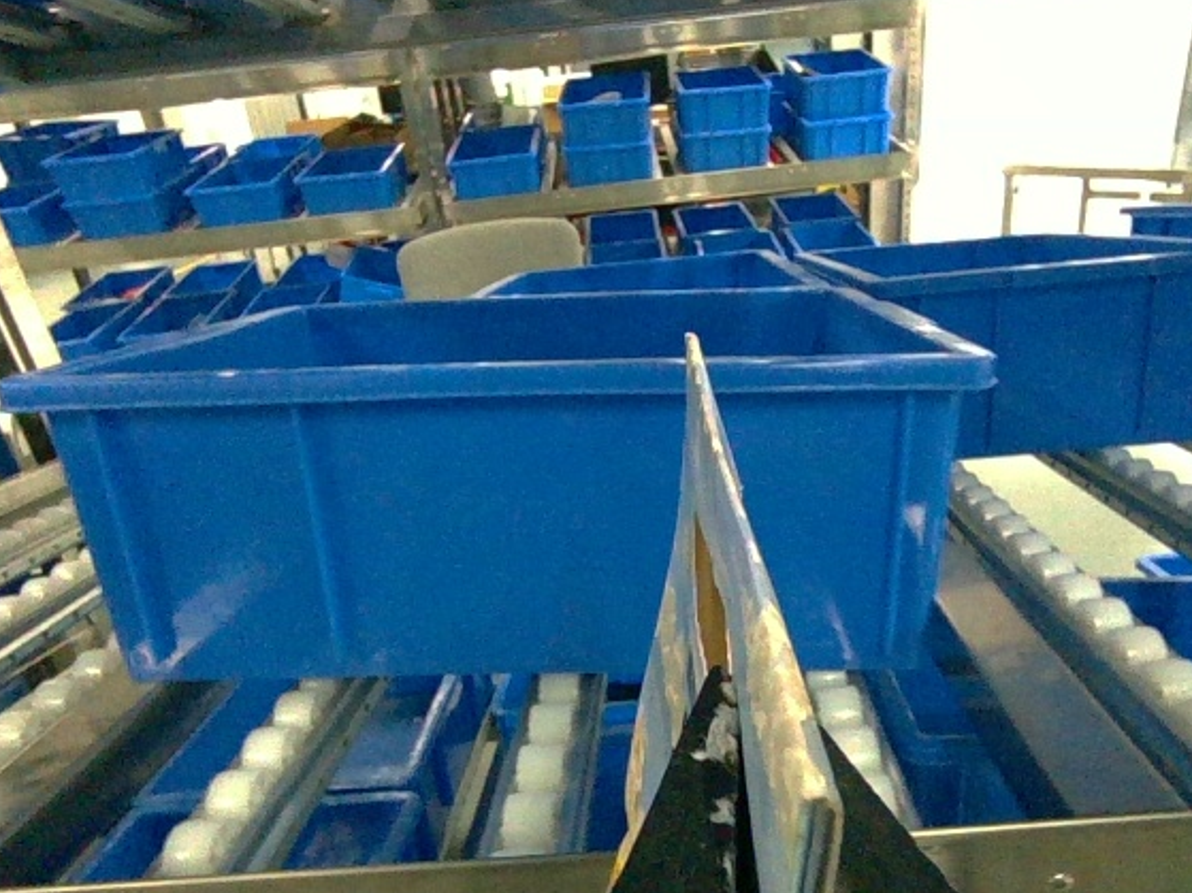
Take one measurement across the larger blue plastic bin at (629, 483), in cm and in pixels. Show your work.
True size ≈ 44.4 cm
Edges: (78, 498), (948, 475)
Size in pixels = √((948 − 78)² + (498 − 475)²) = 870 px
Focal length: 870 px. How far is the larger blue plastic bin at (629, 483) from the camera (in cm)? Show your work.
Distance from the camera = focal length × true size / size in pixels = 870 × 44.4 / 870 = 44.4 cm
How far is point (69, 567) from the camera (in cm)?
76.6
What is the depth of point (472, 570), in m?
0.450
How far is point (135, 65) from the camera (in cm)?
96.0
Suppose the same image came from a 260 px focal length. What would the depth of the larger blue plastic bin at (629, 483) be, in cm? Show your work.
Distance from the camera = focal length × true size / size in pixels = 260 × 44.4 / 870 = 13.3 cm
